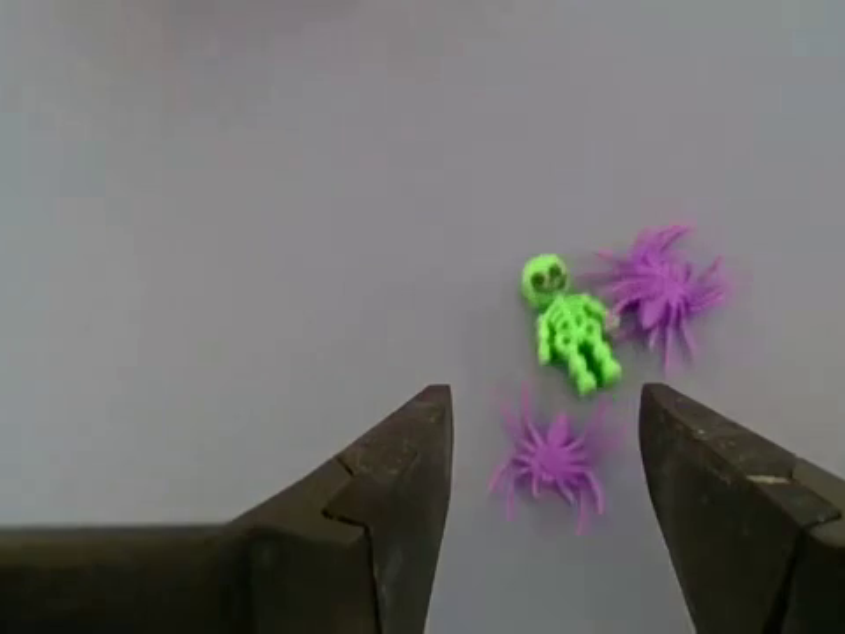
For the small purple spider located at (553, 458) to reach the green skeleton, which vertical direction in the image does it need to move?
(A) down
(B) up
B

Horizontal centring check: should the small purple spider move left or right, with the camera held still?
(A) left
(B) right
A

Would a 4 cm forward shift leave the gripper's fingertips beyond the small purple spider?
(A) No
(B) Yes
B

which way would the green skeleton have to go, left or right, to be in the middle of the frame horizontally?
(A) left
(B) right
A

Advancing 2 cm: do the gripper fingertips pass the green skeleton?
(A) Yes
(B) No
B

